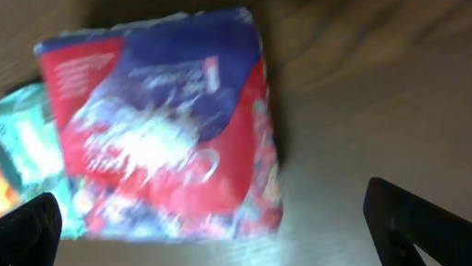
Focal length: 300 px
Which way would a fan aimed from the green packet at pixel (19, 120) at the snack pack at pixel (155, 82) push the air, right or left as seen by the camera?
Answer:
Right.
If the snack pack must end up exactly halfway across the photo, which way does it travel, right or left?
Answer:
Right.
